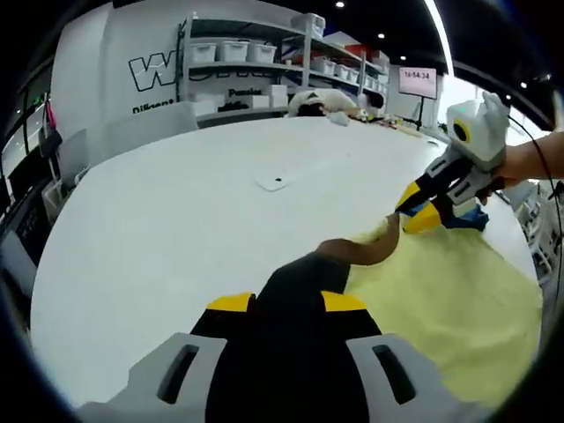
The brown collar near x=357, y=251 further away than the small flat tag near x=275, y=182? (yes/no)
no

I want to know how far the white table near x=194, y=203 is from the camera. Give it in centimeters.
around 23.0 cm

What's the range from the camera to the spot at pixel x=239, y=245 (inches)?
around 6.9 in

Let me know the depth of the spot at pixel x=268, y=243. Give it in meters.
around 0.179 m

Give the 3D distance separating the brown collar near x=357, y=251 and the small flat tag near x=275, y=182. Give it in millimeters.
around 173 mm

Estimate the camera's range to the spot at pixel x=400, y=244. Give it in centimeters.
around 17.3 cm

